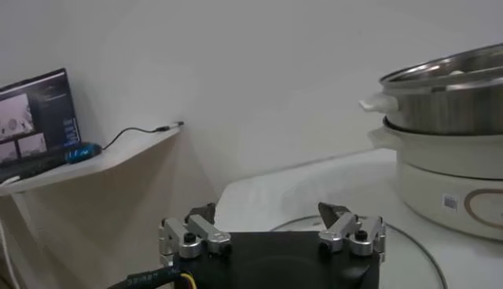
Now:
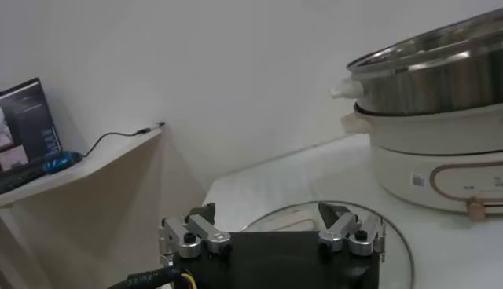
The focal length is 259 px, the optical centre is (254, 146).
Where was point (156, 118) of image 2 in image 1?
[174, 118]
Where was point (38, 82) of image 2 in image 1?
[64, 72]
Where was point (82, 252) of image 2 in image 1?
[89, 244]
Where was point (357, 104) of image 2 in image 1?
[386, 118]
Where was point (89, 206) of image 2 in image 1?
[100, 199]
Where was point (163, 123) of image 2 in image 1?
[182, 123]
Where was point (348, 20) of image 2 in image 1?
[377, 34]
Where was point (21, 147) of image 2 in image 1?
[41, 134]
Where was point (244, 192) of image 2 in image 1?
[259, 199]
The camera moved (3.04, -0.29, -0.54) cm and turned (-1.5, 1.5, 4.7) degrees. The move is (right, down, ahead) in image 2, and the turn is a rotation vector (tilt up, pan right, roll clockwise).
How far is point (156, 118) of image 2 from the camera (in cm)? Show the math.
Match in image 1: (174, 118)
Lens distortion: small
Without the rotation = (174, 118) rotated by (1.5, -1.5, -4.7) degrees = (164, 118)
Parallax in x = 164 − 156 = 8 px, too small to triangulate
Estimated depth ≈ 77.9 cm
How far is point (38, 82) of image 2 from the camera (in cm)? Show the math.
Match in image 1: (64, 72)
Lens distortion: small
Without the rotation = (64, 72) rotated by (1.5, -1.5, -4.7) degrees = (46, 80)
Parallax in x = 46 − 38 = 8 px, too small to triangulate
Estimated depth ≈ 75.5 cm
